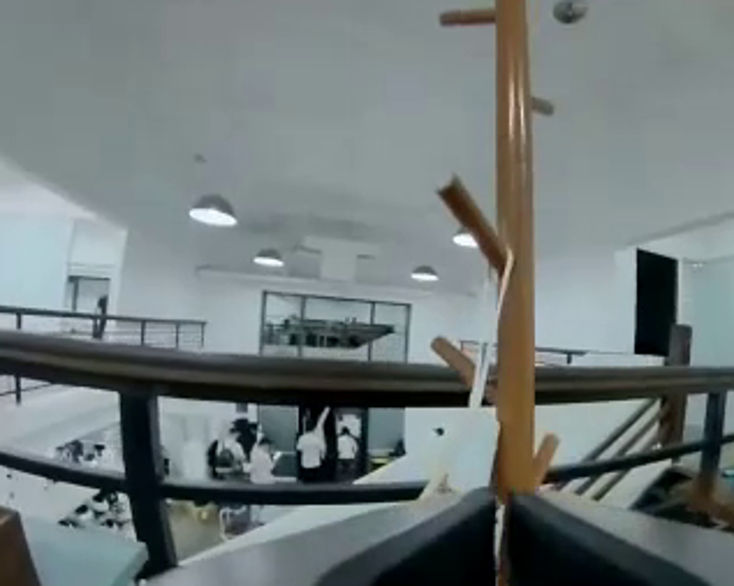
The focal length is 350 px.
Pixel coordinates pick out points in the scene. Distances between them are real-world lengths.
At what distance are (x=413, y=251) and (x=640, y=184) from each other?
4.340 metres

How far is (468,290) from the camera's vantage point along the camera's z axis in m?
7.184

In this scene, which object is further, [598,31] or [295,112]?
[295,112]

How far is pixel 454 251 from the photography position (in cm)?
635.2

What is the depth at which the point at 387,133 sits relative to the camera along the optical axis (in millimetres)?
3833

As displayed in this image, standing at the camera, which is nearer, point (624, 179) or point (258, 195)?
point (624, 179)

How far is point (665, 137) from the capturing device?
2312 mm

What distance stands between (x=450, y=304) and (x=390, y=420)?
271.7 cm

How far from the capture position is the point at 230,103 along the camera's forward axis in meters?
3.567

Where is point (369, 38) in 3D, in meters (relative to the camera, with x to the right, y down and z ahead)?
(-0.113, -2.109, 2.680)

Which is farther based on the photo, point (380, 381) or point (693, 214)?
point (693, 214)

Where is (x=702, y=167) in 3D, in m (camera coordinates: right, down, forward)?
(2.691, -1.168, 1.957)

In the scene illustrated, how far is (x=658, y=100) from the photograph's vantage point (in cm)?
236.9

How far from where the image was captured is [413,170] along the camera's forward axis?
4.429 metres

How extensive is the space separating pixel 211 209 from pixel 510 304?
428.0cm

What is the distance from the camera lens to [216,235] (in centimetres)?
654.7

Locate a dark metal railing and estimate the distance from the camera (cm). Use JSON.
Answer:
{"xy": [221, 369], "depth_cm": 61.0}

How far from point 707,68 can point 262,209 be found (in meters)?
6.061
